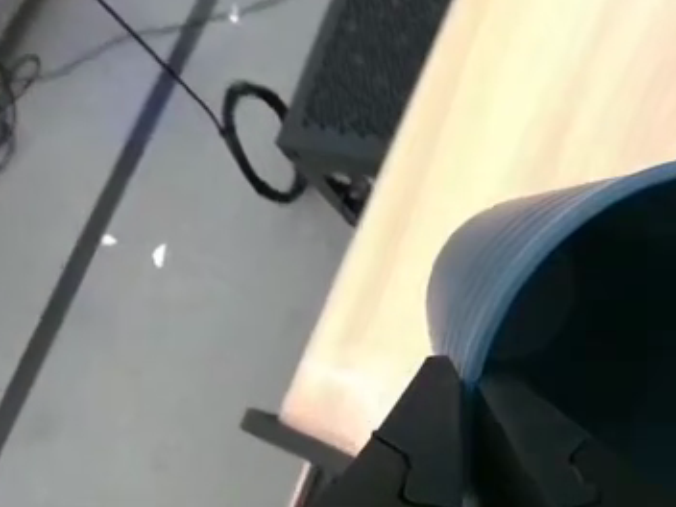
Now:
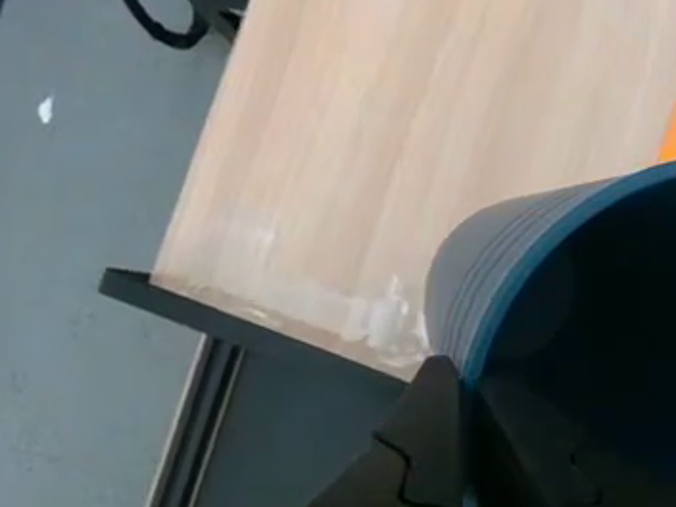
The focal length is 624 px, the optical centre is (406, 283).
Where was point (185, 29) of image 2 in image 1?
[287, 187]
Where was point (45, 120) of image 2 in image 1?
[158, 264]
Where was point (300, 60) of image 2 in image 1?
[415, 237]
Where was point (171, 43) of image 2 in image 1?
[274, 198]
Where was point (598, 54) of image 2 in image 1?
hidden
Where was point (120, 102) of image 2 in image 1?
[225, 250]
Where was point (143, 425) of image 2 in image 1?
out of view
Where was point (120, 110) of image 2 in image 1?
[225, 256]
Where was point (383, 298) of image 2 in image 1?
hidden
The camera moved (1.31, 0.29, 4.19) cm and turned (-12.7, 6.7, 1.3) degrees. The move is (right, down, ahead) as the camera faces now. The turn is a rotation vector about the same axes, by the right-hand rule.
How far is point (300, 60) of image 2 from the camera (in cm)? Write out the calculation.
Match in image 1: (415, 237)
Lens distortion: small
With the camera's turn undone = (415, 237) rotated by (12.7, -6.7, -1.3) degrees = (338, 93)
Disparity in x = 338 - 300 = 38 px
Pixels from centre = 338 - 406 = -68 px
Depth = (focal length * move right - pixels from centre * move ahead) / disparity = (624 * 1.31 - (-68) * 4.19) / 38 = (817.44 - (-284.92)) / 38 = 1102.36 / 38 = 29.0 cm
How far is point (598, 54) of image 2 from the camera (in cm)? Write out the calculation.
Match in image 1: hidden, so can't triangulate
Depth by eye ≈ 26.6 cm
